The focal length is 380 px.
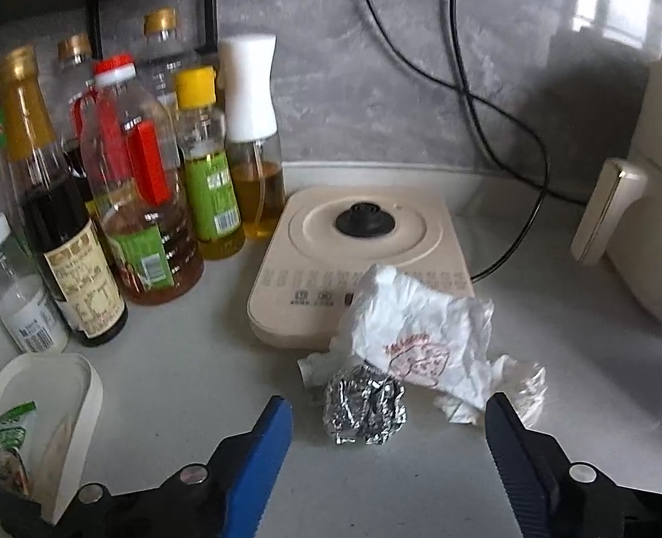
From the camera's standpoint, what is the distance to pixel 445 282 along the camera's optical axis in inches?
11.16

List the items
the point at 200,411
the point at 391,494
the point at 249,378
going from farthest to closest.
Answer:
the point at 249,378, the point at 200,411, the point at 391,494

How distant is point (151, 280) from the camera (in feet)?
0.993

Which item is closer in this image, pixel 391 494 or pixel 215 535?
pixel 215 535

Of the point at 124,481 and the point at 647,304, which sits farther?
the point at 647,304

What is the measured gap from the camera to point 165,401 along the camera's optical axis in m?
0.240

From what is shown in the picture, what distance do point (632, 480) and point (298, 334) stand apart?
25.2 centimetres

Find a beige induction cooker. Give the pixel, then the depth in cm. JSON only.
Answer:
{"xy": [362, 256], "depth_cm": 31.7}

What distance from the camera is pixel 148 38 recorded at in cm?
28.0

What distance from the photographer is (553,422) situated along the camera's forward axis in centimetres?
20.4

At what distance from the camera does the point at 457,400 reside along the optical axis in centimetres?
21.0

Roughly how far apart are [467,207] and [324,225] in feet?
0.590

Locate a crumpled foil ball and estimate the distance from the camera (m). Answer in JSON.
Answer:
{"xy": [365, 410], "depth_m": 0.197}

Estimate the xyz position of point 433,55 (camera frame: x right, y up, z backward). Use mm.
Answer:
(97, 226, -338)

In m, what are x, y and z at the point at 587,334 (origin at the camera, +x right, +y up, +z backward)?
(0.217, -0.052, -0.264)

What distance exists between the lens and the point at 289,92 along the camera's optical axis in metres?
0.380

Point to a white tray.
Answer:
(43, 423)

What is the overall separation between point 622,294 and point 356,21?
391 millimetres

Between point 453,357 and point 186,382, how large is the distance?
187 millimetres

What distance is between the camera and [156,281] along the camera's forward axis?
30.5cm
